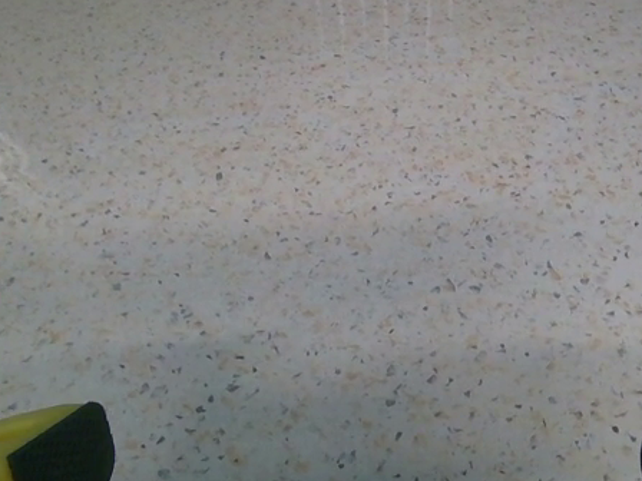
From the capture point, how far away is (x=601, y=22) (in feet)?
1.073

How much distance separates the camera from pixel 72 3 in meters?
0.412

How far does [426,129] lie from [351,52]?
0.087m

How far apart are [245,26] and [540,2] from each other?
19.3 cm

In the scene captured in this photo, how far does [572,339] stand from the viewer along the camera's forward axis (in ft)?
0.615

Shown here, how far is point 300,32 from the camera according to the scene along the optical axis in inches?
13.86

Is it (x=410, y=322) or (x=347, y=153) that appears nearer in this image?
(x=410, y=322)

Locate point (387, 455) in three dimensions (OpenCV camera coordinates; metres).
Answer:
(0.021, 0.066, 0.170)

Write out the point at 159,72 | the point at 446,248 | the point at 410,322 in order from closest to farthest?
1. the point at 410,322
2. the point at 446,248
3. the point at 159,72

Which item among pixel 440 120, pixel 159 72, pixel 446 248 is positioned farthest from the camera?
pixel 159 72

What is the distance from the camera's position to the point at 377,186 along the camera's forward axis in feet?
0.820

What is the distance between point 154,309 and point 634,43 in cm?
29.7

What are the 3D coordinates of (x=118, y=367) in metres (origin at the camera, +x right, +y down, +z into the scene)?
(-0.071, 0.045, 0.203)

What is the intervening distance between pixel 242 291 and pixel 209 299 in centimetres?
1.3

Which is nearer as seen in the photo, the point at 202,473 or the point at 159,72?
the point at 202,473

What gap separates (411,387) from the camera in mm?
184

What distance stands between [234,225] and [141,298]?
1.91 inches

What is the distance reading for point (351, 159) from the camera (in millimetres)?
264

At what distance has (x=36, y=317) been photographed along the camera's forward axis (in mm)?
223

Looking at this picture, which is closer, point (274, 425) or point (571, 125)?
point (274, 425)

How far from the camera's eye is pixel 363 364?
19.2 cm

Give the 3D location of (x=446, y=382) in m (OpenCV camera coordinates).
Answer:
(0.042, 0.047, 0.183)

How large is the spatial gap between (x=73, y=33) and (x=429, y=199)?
280 mm
